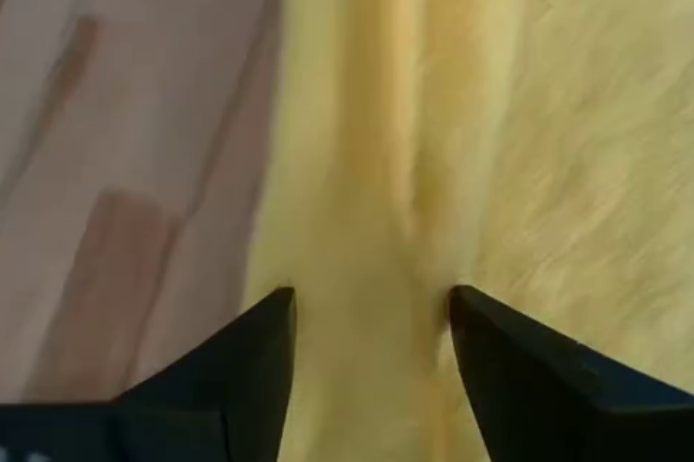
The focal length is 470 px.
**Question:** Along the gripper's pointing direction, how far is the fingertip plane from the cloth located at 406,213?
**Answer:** 4.0 cm

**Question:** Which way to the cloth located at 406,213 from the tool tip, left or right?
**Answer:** right

